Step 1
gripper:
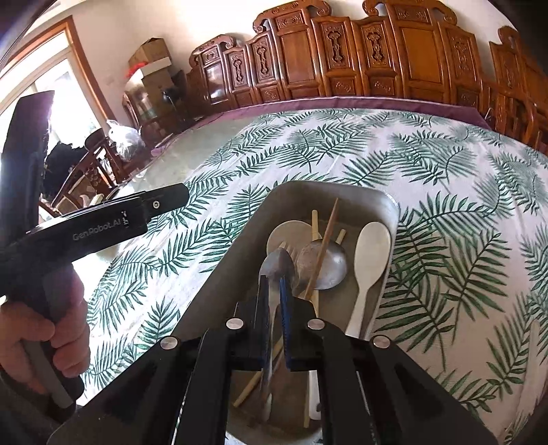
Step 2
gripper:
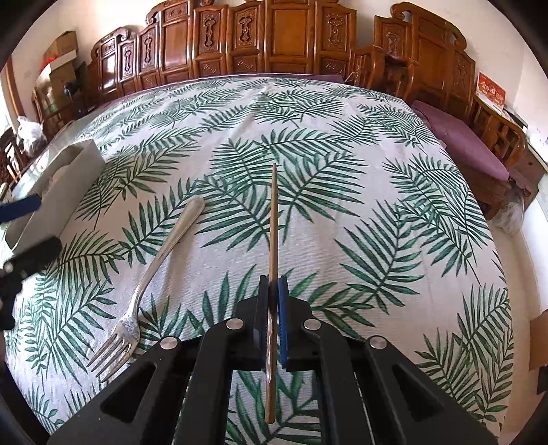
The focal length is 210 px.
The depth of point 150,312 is 12.7 cm.
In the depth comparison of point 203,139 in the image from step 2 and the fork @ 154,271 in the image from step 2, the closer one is the fork @ 154,271 in the image from step 2.
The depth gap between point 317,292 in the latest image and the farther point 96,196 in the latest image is 6.7 cm.
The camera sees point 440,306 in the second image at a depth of 12.1 cm.
